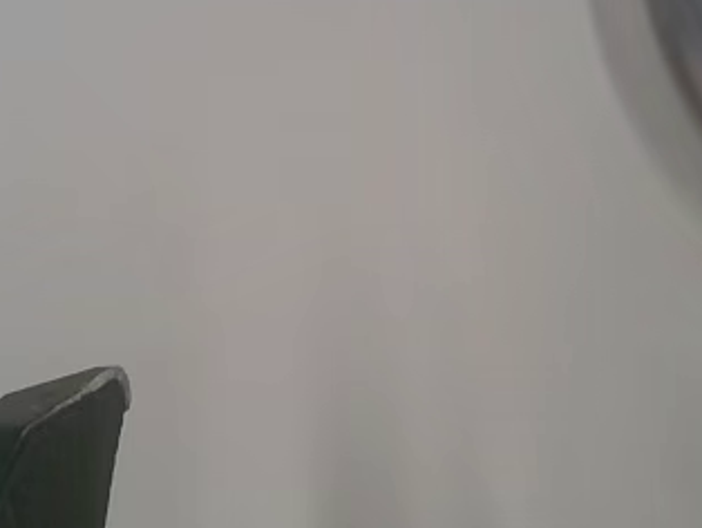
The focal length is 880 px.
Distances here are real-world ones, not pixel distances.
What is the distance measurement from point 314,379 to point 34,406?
0.367 ft

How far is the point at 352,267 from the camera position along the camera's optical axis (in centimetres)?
20.2

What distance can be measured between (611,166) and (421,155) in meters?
0.04

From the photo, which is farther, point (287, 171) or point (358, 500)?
point (287, 171)

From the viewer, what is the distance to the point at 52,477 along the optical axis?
0.08m

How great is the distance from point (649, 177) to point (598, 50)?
0.131 ft

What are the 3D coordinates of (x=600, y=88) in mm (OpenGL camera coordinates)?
(61, 43, -217)

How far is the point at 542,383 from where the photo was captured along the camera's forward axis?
18.1 cm

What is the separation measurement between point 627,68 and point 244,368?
0.389 ft

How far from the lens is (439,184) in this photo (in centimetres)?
20.9

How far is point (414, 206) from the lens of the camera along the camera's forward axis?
208mm

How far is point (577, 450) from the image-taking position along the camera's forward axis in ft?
0.57

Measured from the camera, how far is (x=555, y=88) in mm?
219

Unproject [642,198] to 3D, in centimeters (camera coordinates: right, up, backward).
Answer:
(6.6, 1.5, -20.0)

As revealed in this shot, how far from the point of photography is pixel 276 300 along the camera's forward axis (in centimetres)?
20.0

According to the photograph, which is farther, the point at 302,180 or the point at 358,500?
the point at 302,180

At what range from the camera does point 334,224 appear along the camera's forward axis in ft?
0.68

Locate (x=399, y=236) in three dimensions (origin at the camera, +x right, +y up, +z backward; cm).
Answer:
(1.1, 0.6, -20.4)

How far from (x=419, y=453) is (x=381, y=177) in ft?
0.23

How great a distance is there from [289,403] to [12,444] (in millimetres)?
119
